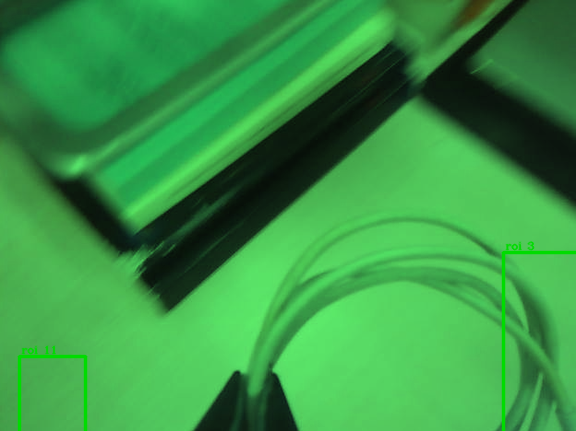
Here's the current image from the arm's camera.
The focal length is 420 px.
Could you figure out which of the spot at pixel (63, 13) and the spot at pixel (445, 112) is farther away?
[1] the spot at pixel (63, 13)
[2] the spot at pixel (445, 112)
2
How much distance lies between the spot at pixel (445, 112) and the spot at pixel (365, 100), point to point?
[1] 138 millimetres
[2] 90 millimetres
2
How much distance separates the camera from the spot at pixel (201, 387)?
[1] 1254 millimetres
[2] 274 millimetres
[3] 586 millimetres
2
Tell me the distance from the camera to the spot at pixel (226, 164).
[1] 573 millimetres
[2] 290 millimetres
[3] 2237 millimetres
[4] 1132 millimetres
2
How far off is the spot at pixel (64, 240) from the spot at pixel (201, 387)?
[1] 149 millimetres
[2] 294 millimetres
1
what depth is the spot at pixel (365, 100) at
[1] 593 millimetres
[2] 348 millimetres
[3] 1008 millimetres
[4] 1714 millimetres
2
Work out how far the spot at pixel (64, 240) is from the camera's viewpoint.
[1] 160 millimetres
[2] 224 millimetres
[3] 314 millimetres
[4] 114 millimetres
3
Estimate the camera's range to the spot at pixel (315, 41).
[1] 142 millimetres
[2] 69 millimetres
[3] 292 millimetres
3
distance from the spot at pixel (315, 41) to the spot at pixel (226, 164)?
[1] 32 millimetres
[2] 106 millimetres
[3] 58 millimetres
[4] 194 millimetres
2
